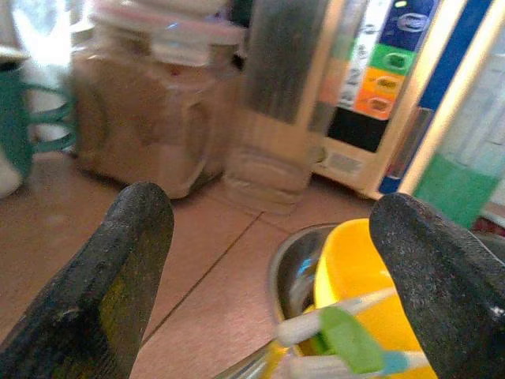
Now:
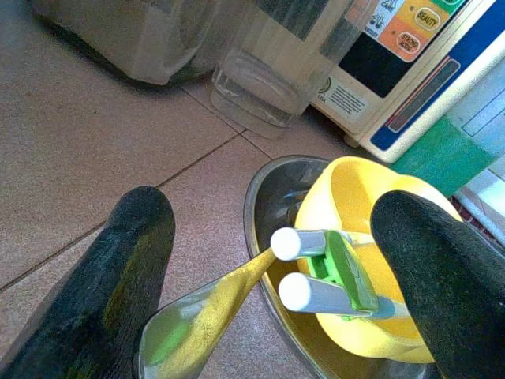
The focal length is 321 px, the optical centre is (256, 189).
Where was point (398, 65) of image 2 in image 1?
[377, 124]
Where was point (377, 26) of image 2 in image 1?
[349, 99]
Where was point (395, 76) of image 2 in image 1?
[378, 133]
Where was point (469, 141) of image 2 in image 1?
[466, 170]
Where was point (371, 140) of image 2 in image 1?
[377, 190]
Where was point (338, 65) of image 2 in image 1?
[327, 136]
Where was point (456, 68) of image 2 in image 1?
[428, 113]
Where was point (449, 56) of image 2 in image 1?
[418, 106]
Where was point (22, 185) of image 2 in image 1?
hidden
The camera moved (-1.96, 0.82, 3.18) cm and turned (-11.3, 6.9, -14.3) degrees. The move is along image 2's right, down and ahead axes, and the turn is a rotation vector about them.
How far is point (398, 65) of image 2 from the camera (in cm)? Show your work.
In image 1: (377, 124)
Lens distortion: small
Without the rotation = (377, 124) rotated by (11.3, -6.9, 14.3) degrees = (360, 88)
Shift in x = 360 - 398 = -38 px
Pixels from centre = 360 - 256 = 104 px
Depth = (focal length · move right - pixels from centre · move ahead) / shift = (321 · (-1.96) - 104 · 3.18) / (-38) = (-629.16 - 330.72) / (-38) = -959.88 / (-38) = 25.3 cm
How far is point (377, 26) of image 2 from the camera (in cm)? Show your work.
In image 1: (349, 99)
Lens distortion: small
Without the rotation = (349, 99) rotated by (11.3, -6.9, 14.3) degrees = (341, 54)
Shift in x = 341 - 377 = -36 px
Pixels from centre = 341 - 256 = 85 px
Depth = (focal length · move right - pixels from centre · move ahead) / shift = (321 · (-1.96) - 85 · 3.18) / (-36) = (-629.16 - 270.3) / (-36) = -899.46 / (-36) = 25.0 cm
